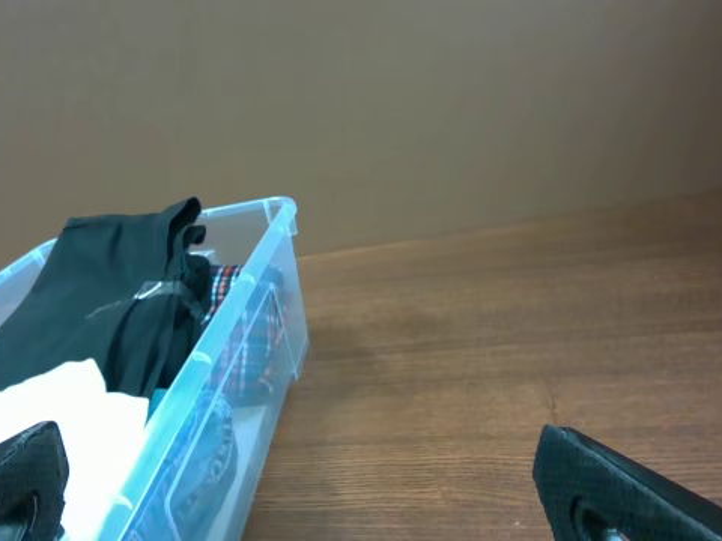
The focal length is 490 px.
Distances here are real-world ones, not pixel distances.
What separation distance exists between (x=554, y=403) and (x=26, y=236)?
2.281 feet

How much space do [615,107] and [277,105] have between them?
36.5 cm

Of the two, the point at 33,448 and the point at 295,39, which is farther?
the point at 295,39

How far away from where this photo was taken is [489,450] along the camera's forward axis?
1.039 ft

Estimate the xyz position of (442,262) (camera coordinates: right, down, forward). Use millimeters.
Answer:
(88, -9, 549)

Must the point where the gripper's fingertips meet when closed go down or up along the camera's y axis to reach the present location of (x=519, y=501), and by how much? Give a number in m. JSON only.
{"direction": "down", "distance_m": 0.095}

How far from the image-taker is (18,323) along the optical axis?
0.344 metres

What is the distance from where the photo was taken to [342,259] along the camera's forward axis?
60.8cm

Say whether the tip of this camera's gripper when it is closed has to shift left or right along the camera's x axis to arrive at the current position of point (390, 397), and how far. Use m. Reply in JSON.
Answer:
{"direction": "right", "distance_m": 0.031}

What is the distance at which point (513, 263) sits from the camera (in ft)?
1.694

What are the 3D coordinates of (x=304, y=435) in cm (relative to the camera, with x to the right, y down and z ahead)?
(-4.2, 12.1, 35.5)

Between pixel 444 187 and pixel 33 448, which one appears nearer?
pixel 33 448

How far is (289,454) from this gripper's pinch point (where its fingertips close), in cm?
26.8

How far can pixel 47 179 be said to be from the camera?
1.989ft

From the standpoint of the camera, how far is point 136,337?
28.5cm

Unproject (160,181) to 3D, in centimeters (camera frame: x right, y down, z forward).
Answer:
(-25.7, -11.5, 60.1)

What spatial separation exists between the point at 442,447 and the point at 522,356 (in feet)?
0.352

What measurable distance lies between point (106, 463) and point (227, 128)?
1.445 ft

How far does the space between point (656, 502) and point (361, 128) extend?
1.739 ft

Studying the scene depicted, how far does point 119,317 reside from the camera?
0.294 meters

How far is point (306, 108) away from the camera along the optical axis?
552 mm

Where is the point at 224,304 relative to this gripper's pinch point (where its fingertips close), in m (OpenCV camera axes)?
(-0.067, -0.016, 0.174)

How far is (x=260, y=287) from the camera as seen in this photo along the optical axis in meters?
0.343

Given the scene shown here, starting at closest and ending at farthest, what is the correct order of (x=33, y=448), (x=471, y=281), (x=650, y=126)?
(x=33, y=448) < (x=471, y=281) < (x=650, y=126)

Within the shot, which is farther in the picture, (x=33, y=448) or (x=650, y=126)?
(x=650, y=126)

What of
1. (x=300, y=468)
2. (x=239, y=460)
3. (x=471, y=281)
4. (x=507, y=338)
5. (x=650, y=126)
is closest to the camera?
(x=239, y=460)

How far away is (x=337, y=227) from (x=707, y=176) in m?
0.418
